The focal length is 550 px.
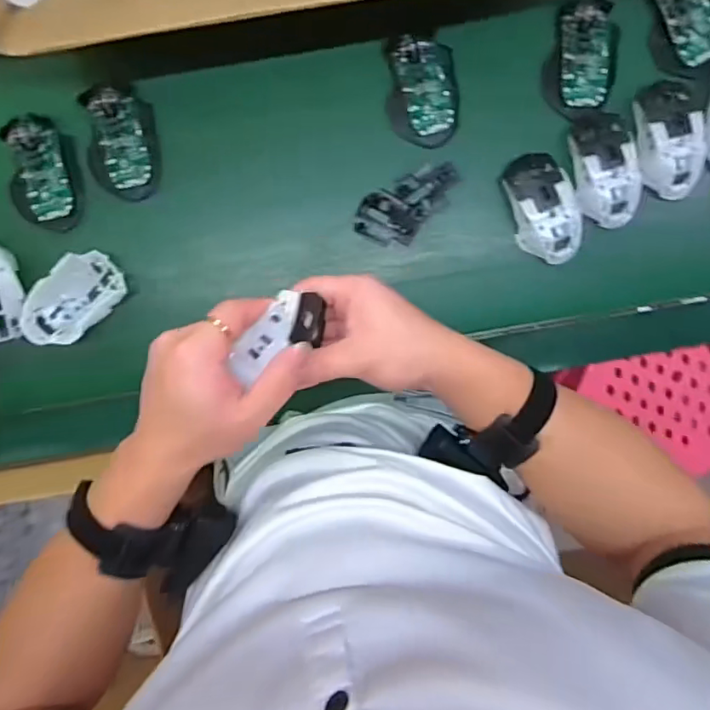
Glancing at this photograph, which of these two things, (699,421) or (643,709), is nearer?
(643,709)

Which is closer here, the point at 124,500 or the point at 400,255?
the point at 124,500

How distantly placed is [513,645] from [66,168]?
0.601m

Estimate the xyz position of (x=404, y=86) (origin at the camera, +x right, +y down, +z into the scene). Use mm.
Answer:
(51, -275, 566)

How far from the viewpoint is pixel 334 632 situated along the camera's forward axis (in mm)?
279

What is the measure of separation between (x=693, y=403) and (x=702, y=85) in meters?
0.525

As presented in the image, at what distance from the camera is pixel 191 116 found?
662 millimetres

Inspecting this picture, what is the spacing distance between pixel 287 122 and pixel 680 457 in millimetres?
815

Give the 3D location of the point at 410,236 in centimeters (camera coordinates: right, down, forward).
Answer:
(6.0, -12.7, 59.2)

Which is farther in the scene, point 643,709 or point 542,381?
point 542,381

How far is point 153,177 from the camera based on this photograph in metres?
0.589

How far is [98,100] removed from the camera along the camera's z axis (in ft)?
1.822

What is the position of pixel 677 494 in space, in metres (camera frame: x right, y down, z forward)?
(0.222, 0.096, 0.381)

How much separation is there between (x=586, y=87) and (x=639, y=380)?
51.0 centimetres

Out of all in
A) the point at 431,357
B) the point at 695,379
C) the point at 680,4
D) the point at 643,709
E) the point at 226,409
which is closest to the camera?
the point at 643,709

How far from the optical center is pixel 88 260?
1.919 feet

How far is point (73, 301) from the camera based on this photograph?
0.596m

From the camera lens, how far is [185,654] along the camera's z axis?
29.4cm

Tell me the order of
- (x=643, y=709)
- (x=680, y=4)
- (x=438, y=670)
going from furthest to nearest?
(x=680, y=4)
(x=438, y=670)
(x=643, y=709)

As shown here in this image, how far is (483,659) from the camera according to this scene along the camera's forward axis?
0.242m

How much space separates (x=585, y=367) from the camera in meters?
0.905

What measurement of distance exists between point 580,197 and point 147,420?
1.590ft
